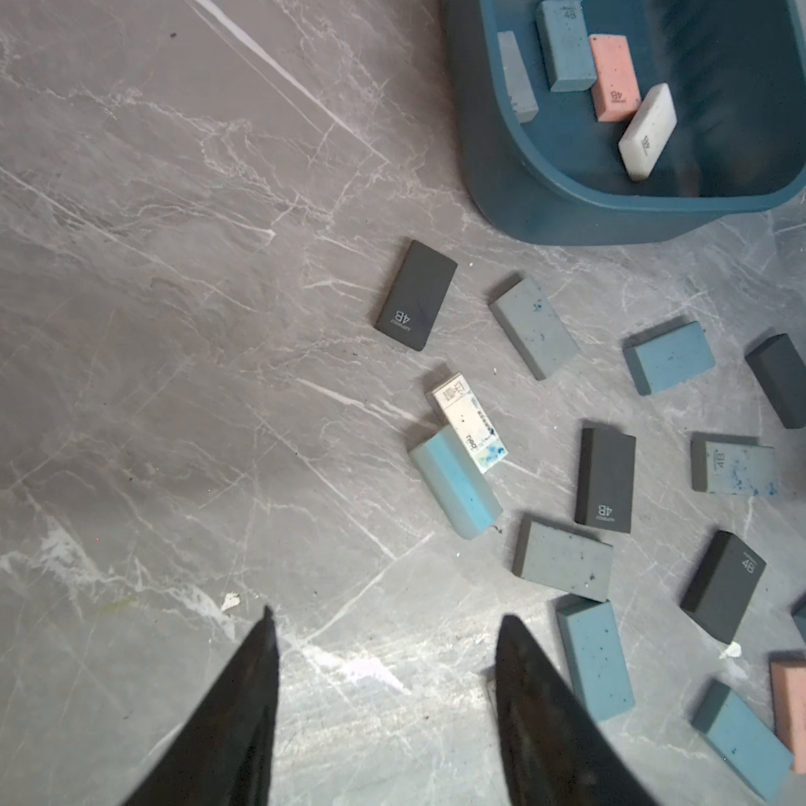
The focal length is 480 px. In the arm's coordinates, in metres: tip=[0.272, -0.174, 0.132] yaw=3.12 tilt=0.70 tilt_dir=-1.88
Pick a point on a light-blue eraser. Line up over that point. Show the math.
Light-blue eraser: at (725, 722)
Where the gripper would land: (329, 552)
Error right in the picture ≈ 0.188 m
Error up in the picture ≈ -0.077 m
Picture right, in the arm's axes = (cos(yaw), sin(yaw)) = (cos(3.12), sin(3.12)) = (-1.000, 0.022)
Picture up, in the arm's axes = (-sin(yaw), cos(yaw)) = (-0.022, -1.000)
Move = error right * picture right + error up * picture up = 0.188 * (-1.000, 0.022) + (-0.077) * (-0.022, -1.000) = (-0.186, 0.081) m
Goal = tip + move = (0.272, -0.174) + (-0.186, 0.081) = (0.086, -0.093) m
Distance to move = sqrt((-0.186)^2 + 0.081^2) = 0.203 m
Lined up to begin with (within 0.02 m)? 0.203 >= 0.02, so no
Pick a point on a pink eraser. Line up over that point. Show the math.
Pink eraser: at (616, 93)
Where the gripper would land: (329, 552)
Error right in the picture ≈ 0.152 m
Error up in the picture ≈ 0.225 m
Picture right, in the arm's axes = (cos(yaw), sin(yaw)) = (cos(3.12), sin(3.12)) = (-1.000, 0.022)
Picture up, in the arm's axes = (-sin(yaw), cos(yaw)) = (-0.022, -1.000)
Move = error right * picture right + error up * picture up = 0.152 * (-1.000, 0.022) + 0.225 * (-0.022, -1.000) = (-0.157, -0.222) m
Goal = tip + move = (0.272, -0.174) + (-0.157, -0.222) = (0.115, -0.396) m
Distance to move = sqrt((-0.157)^2 + (-0.222)^2) = 0.272 m
Lined up to begin with (within 0.02 m)? 0.272 >= 0.02, so no
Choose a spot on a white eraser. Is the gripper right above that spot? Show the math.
White eraser: at (644, 137)
Where the gripper would land: (329, 552)
Error right in the picture ≈ 0.162 m
Error up in the picture ≈ 0.197 m
Picture right, in the arm's axes = (cos(yaw), sin(yaw)) = (cos(3.12), sin(3.12)) = (-1.000, 0.022)
Picture up, in the arm's axes = (-sin(yaw), cos(yaw)) = (-0.022, -1.000)
Move = error right * picture right + error up * picture up = 0.162 * (-1.000, 0.022) + 0.197 * (-0.022, -1.000) = (-0.166, -0.193) m
Goal = tip + move = (0.272, -0.174) + (-0.166, -0.193) = (0.106, -0.367) m
Distance to move = sqrt((-0.166)^2 + (-0.193)^2) = 0.255 m
Lined up (within 0.02 m)? 0.255 >= 0.02, so no
